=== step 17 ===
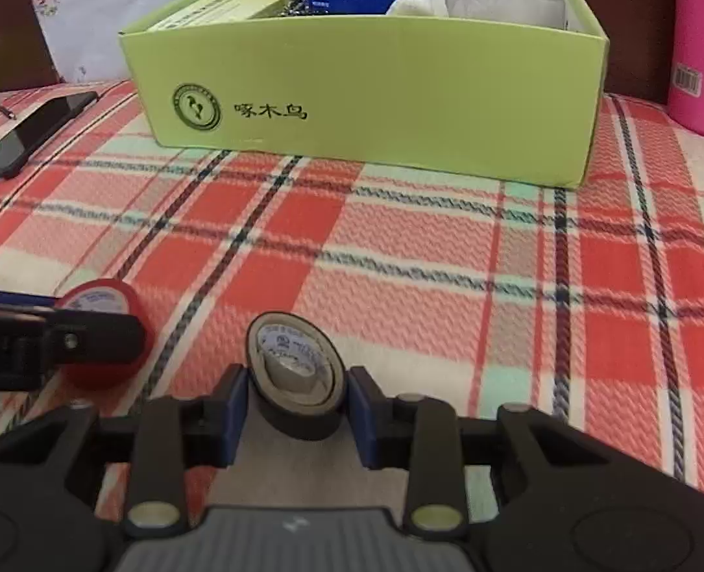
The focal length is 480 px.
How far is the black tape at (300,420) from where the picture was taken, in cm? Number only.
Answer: 13.0
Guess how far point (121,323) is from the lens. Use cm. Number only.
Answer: 15.2
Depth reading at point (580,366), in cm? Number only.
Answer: 17.2
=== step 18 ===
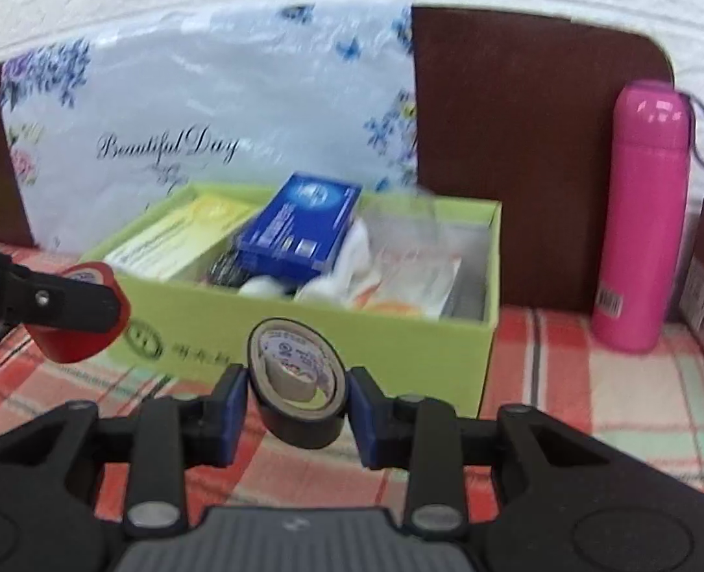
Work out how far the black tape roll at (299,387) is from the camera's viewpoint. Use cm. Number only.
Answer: 13.1
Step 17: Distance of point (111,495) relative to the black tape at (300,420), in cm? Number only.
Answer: 6.9
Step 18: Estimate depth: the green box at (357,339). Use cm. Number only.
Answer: 25.8
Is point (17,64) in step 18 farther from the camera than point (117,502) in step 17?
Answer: yes
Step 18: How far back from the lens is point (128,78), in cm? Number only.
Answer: 39.7
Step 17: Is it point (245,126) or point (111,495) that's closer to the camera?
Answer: point (111,495)
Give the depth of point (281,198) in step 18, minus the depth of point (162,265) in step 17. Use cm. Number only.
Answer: 11.4
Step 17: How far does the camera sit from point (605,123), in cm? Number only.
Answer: 28.5
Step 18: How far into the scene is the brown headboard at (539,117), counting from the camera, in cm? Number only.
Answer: 33.6
